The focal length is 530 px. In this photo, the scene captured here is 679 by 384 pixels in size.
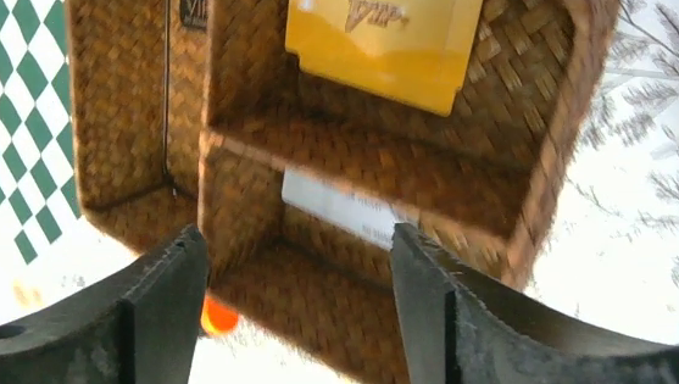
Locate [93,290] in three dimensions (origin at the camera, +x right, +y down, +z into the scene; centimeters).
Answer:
(-4.5, 1.8, 9.3)

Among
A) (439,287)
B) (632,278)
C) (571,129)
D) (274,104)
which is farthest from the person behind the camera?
(274,104)

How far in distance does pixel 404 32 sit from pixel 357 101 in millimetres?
58

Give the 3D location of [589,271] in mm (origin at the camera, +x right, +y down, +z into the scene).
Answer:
(119, 38, 263)

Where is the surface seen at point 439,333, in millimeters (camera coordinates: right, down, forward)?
(19, 27, 103)

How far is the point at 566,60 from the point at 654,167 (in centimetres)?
5.9

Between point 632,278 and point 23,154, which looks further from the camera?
point 23,154

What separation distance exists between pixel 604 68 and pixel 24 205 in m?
0.545

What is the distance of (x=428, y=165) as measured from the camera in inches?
9.92

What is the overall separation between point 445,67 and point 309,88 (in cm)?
9.0

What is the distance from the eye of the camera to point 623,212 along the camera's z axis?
0.808ft

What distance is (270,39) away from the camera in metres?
0.268

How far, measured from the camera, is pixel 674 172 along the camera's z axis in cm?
23.1

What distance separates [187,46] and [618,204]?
0.261m

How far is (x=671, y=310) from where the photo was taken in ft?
0.822

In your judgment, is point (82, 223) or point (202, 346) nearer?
point (202, 346)

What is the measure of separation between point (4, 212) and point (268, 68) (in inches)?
17.98

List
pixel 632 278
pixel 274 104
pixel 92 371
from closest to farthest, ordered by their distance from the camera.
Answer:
pixel 92 371 → pixel 632 278 → pixel 274 104

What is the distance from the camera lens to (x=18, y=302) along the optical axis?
24.64 inches

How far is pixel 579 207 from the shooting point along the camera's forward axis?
0.255 metres

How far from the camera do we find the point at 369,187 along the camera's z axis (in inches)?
8.65

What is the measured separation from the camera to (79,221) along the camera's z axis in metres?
0.488
